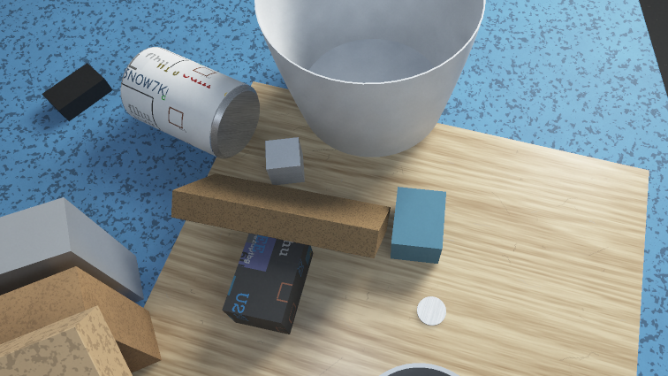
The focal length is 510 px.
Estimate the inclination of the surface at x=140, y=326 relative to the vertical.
around 0°
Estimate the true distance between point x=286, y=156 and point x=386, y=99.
around 122 mm
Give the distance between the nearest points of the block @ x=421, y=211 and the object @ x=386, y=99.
around 48 mm
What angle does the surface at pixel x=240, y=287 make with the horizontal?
around 0°
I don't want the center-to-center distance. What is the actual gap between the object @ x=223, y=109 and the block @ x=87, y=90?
around 60 mm
